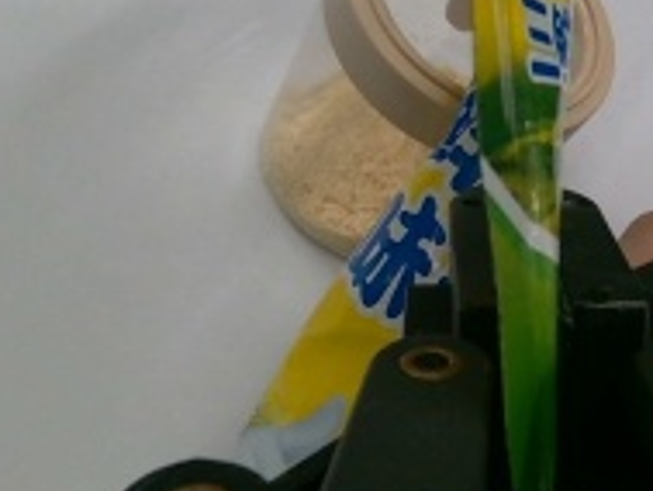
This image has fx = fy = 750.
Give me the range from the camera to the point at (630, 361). roughly 0.075 meters
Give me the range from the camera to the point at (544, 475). roughly 0.077 meters
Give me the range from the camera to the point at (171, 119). roughly 0.255 meters
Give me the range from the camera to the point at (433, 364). roughly 0.077 meters
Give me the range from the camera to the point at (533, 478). roughly 0.076 meters
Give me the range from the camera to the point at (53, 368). roughly 0.216 meters
